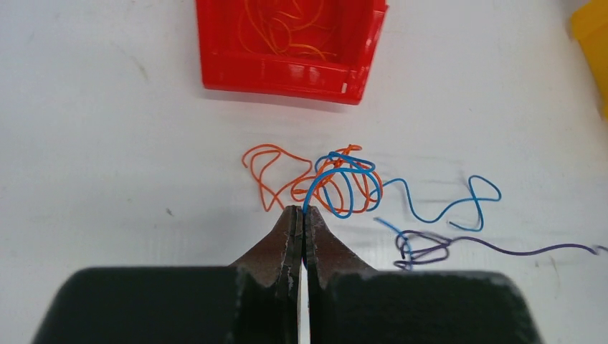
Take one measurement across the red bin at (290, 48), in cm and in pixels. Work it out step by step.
Real span ≈ 12.3 cm
Opposite edges: (201, 52), (374, 52)
Span in the image = 374 − 201 = 173 px
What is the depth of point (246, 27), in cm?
25.5
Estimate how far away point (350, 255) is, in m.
0.086
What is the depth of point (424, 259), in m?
0.252
